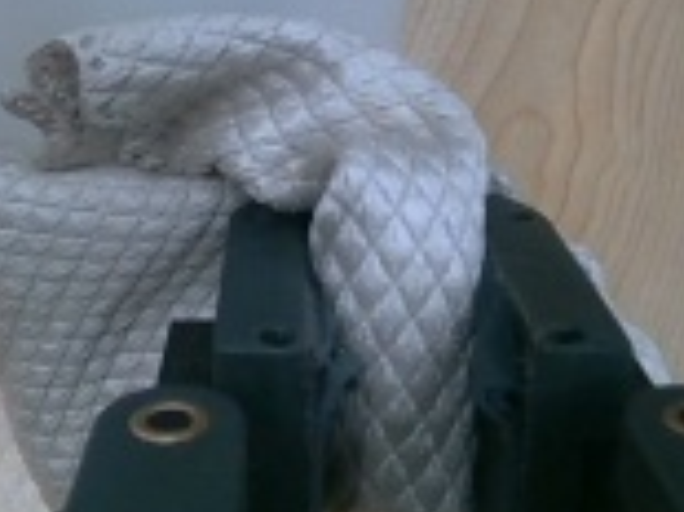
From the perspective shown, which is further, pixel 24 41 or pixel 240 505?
pixel 24 41

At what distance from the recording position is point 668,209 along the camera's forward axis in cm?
18.5

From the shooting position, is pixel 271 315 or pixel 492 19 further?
pixel 492 19

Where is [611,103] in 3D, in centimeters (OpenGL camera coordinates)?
(5.3, 3.0, -19.3)

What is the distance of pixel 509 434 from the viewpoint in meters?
0.079

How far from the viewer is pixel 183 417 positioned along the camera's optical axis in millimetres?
73

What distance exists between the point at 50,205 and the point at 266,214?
0.075ft

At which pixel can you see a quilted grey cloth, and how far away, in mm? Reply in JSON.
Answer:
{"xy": [275, 161], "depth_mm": 95}

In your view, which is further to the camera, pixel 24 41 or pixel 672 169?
pixel 672 169

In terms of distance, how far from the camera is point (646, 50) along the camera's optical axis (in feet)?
0.650

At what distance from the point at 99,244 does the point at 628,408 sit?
0.056 m

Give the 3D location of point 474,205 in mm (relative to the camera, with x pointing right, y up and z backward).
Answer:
(13, 5, -93)

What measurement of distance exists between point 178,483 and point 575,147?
0.461ft

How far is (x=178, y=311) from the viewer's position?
107 mm

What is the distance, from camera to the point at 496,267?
90mm

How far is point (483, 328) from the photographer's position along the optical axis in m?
0.090

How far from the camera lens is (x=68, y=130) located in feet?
0.312
